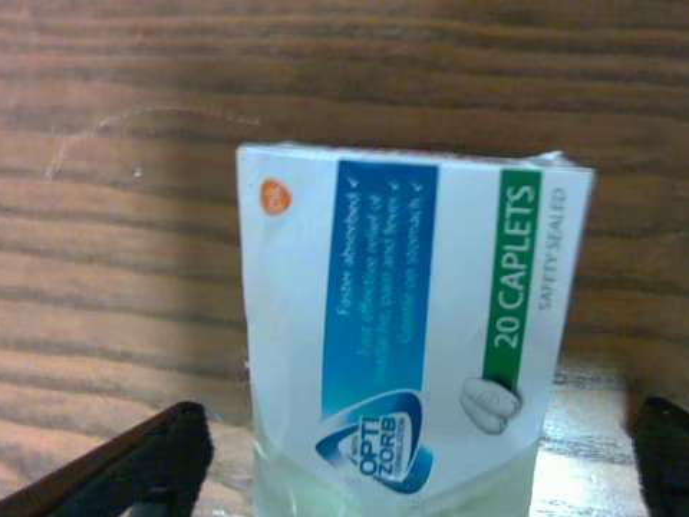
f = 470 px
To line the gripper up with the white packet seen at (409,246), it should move 0 centimetres right and 5 centimetres up.
